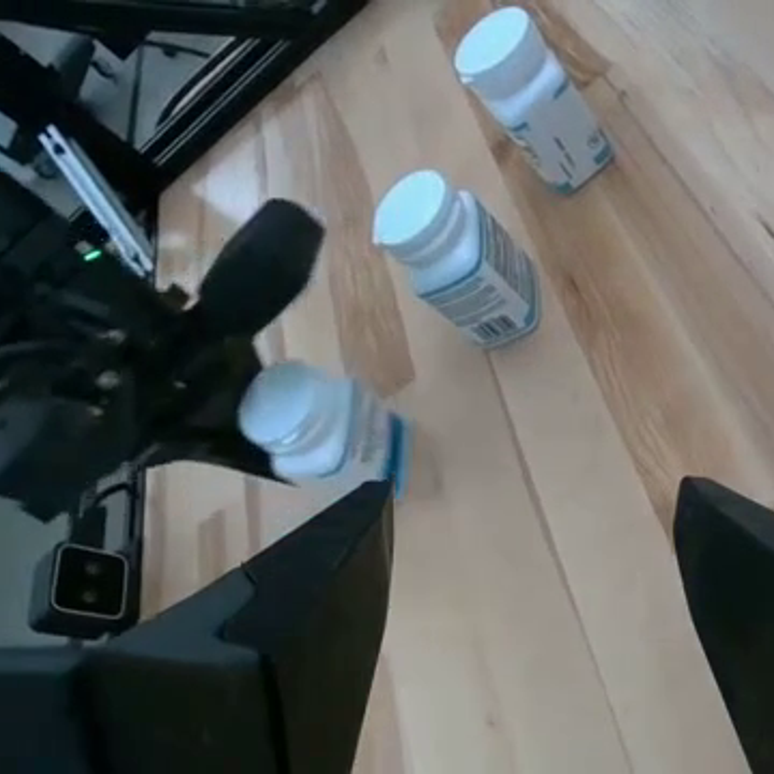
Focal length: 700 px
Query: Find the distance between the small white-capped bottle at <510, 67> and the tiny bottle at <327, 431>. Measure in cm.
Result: 18.3
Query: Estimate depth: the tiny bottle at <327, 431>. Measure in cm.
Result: 29.9
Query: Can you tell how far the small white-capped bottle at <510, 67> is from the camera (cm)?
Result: 31.5
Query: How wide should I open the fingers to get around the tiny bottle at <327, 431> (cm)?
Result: 4.7
